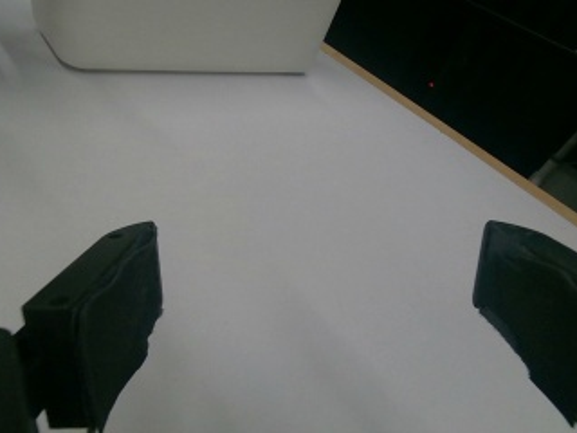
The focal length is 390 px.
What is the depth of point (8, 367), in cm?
5.5
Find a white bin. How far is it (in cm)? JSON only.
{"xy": [121, 35], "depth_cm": 29.9}
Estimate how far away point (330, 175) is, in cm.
30.7
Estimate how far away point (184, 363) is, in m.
0.160
